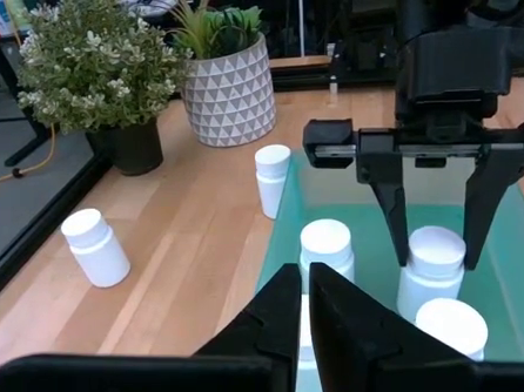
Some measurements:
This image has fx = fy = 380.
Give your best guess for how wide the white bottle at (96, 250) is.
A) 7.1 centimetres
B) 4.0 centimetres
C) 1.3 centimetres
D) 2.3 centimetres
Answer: B
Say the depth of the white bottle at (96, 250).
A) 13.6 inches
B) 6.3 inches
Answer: A
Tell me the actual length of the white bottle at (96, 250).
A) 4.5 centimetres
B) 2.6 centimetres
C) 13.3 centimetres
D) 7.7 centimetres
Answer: D
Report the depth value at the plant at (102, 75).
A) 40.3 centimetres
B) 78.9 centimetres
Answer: A
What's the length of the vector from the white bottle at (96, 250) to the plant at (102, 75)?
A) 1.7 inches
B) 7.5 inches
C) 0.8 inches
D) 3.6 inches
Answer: B
